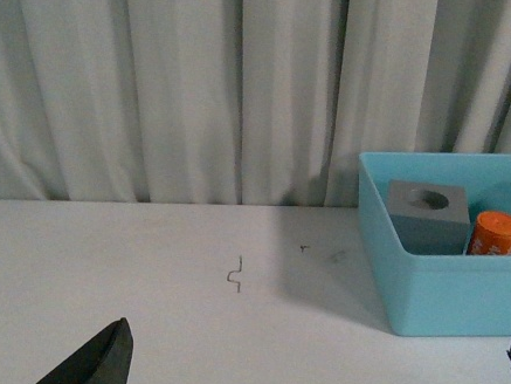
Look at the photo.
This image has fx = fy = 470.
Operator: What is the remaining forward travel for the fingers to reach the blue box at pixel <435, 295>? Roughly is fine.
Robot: Still 26 centimetres.
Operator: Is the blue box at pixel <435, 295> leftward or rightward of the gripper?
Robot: I'd say right.
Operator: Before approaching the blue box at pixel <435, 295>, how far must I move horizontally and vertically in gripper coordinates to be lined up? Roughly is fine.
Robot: Move 14 centimetres right and 20 centimetres down.
